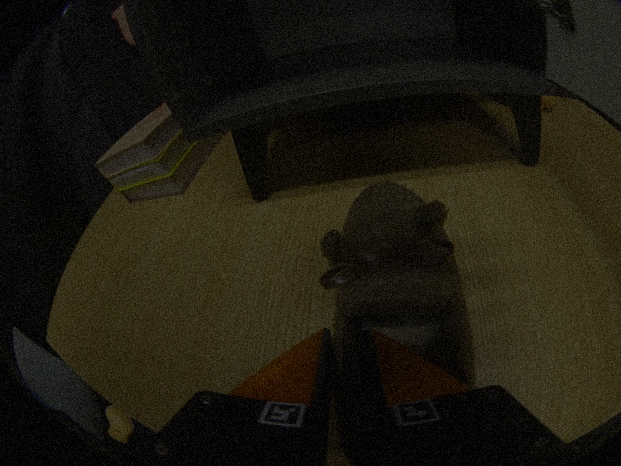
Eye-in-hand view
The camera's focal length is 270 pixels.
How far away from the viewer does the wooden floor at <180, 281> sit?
245 mm
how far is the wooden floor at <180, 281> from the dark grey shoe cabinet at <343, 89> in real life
243 mm
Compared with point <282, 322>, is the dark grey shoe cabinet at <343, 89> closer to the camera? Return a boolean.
true
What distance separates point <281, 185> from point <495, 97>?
253 mm
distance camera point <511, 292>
142 mm
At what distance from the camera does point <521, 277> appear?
145 mm
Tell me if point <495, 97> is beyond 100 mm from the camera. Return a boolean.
true
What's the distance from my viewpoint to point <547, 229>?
156 mm
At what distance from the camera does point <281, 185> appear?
291 mm
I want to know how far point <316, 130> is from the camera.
355 mm
